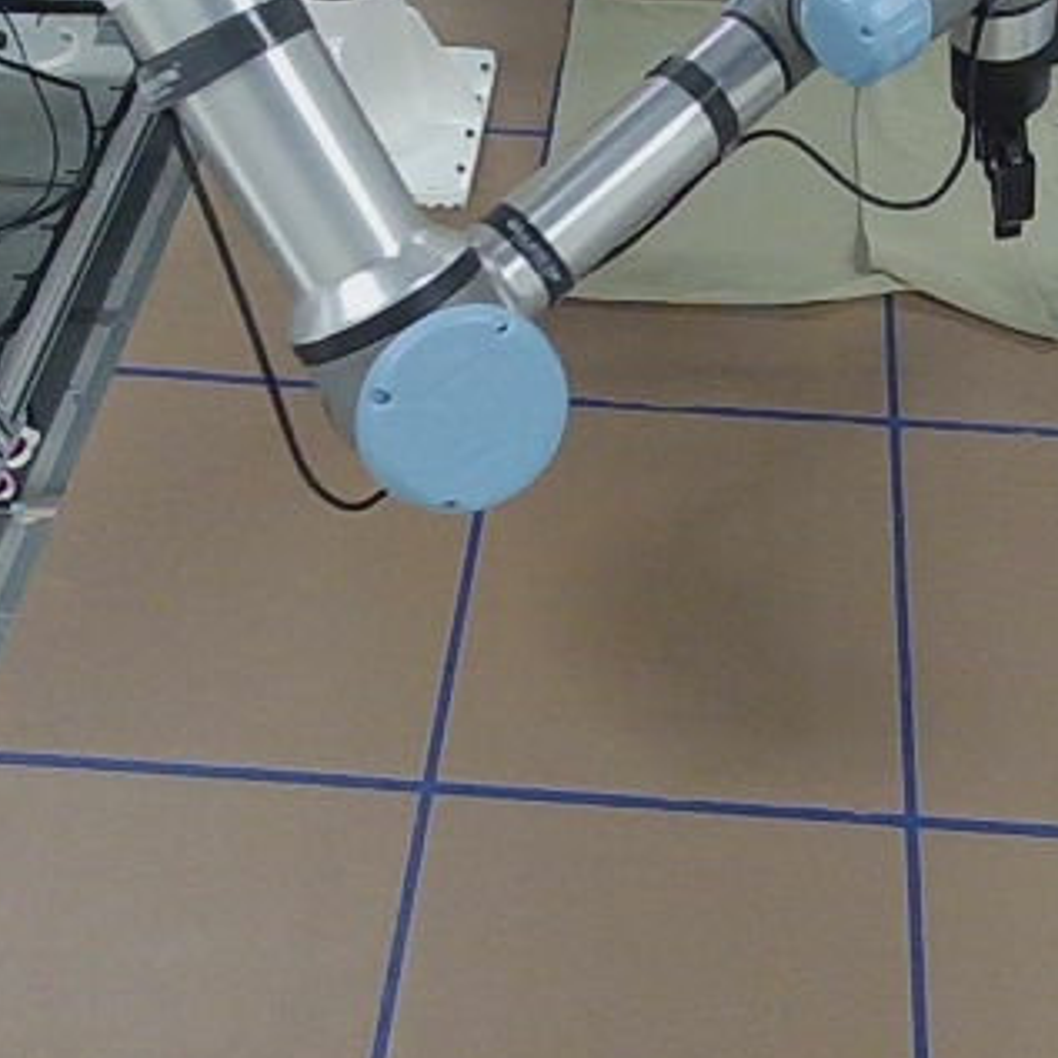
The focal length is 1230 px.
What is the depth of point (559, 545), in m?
1.154
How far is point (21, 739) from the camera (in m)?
1.046
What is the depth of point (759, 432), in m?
1.227
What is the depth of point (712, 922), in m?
0.959
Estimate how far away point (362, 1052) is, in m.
0.909
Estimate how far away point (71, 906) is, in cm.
96.6
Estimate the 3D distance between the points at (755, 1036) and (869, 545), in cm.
43.7
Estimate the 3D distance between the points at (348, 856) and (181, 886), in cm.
13.1
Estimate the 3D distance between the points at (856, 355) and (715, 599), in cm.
32.6
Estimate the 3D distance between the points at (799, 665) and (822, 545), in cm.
12.6
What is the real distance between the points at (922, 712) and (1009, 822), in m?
0.112
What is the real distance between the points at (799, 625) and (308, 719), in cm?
43.5
